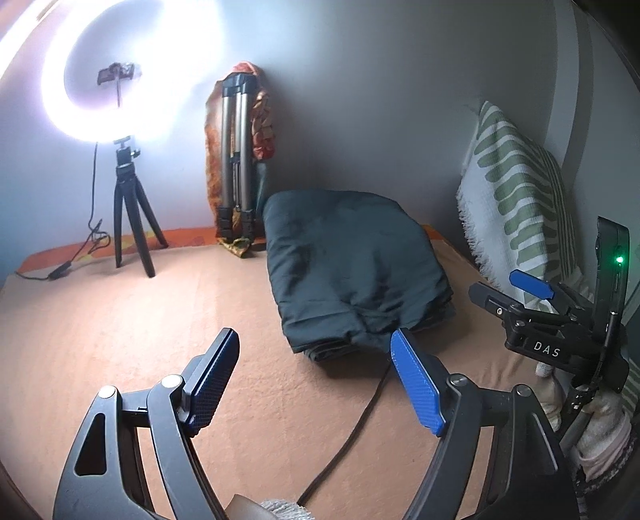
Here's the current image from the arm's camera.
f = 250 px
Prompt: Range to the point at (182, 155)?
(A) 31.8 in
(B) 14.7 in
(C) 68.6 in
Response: (B) 14.7 in

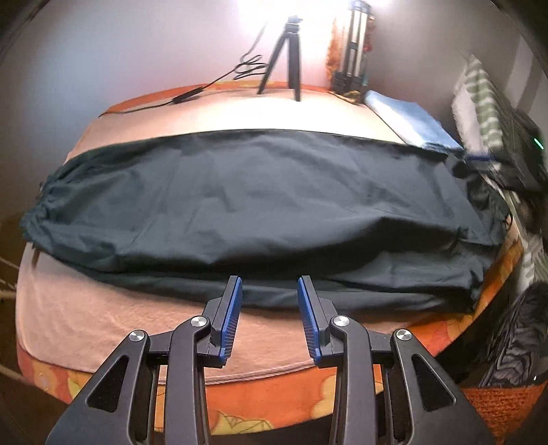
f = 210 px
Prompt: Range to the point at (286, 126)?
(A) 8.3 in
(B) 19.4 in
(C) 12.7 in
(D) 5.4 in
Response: (C) 12.7 in

